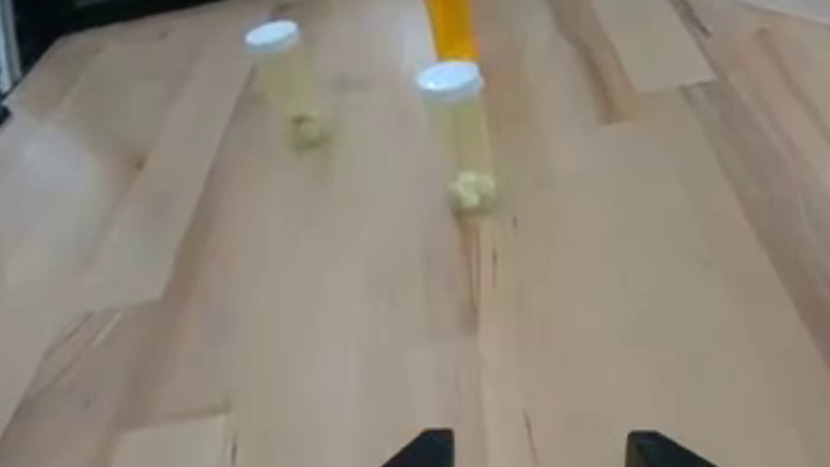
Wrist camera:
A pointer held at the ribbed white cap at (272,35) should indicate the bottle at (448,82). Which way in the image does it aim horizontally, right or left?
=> right
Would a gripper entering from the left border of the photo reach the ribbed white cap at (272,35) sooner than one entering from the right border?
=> yes
